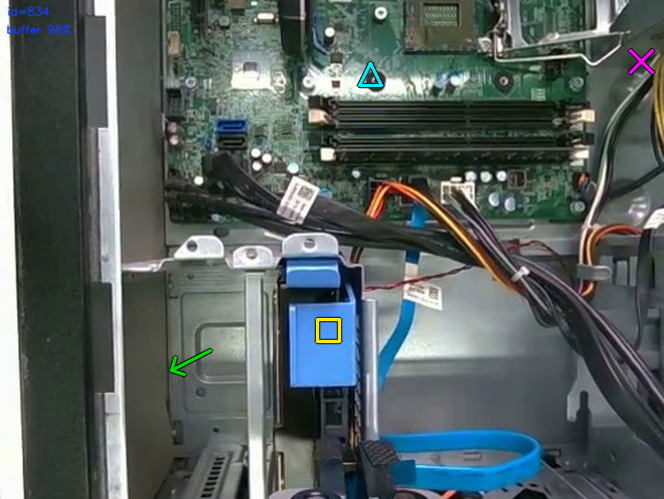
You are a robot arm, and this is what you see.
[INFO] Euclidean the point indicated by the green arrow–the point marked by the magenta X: 335 millimetres
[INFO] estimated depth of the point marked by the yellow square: 167 millimetres
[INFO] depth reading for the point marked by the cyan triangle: 310 millimetres
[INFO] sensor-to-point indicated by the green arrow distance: 313 millimetres
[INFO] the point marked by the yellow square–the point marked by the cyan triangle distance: 192 millimetres
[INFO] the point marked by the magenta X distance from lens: 321 millimetres
